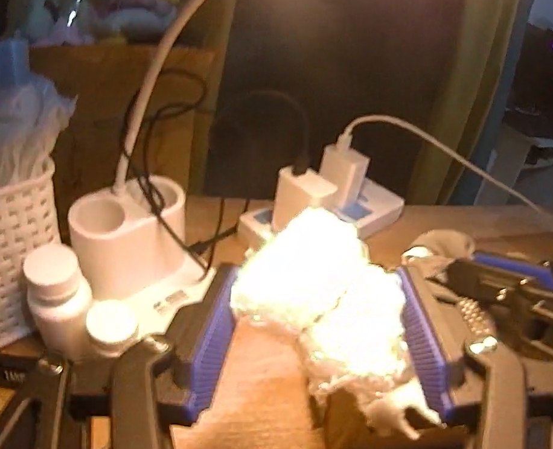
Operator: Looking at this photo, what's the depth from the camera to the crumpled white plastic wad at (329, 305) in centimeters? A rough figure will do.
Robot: 12 centimetres
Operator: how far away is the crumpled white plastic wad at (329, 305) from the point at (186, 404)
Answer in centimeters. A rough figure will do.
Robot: 6 centimetres
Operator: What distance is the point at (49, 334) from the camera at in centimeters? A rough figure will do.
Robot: 18 centimetres
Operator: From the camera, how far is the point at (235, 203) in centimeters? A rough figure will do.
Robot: 40 centimetres
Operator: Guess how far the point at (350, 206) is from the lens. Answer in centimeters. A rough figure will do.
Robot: 38 centimetres
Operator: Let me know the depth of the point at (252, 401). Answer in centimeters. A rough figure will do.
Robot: 22 centimetres
